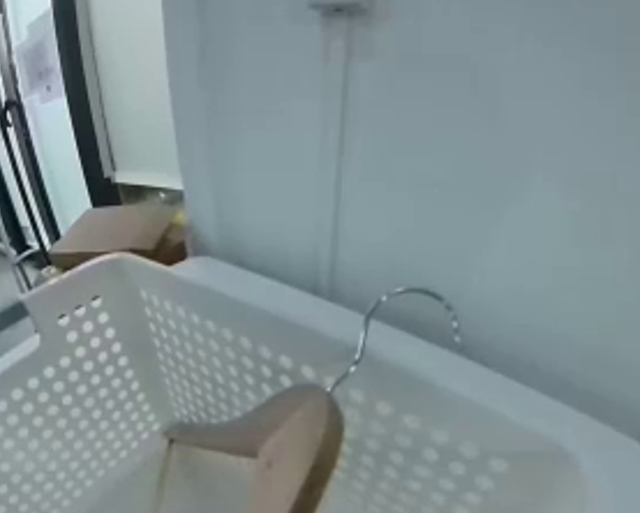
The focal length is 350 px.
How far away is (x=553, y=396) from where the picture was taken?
545 millimetres

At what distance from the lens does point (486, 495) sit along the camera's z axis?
0.144 m

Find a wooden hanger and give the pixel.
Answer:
[278, 454]

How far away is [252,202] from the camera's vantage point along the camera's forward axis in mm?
747

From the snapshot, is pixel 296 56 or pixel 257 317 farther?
pixel 296 56

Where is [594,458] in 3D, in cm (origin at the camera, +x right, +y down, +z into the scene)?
(37.7, 23.8, 34.7)

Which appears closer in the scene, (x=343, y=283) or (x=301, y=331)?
(x=301, y=331)

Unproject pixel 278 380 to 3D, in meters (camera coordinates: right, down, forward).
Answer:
(-0.026, 0.078, 0.211)

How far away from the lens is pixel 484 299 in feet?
1.866

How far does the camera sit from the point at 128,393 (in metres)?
0.284

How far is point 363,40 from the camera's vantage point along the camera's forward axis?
52.9cm

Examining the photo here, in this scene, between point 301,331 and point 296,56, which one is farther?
point 296,56

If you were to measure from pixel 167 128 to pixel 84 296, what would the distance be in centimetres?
116.4

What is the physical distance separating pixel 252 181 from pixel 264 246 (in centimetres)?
14.1

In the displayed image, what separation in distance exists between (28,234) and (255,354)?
285.4 cm

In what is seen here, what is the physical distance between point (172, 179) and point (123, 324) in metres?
1.177

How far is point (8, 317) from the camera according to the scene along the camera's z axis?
19.3cm

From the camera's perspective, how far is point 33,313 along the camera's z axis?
20.9cm
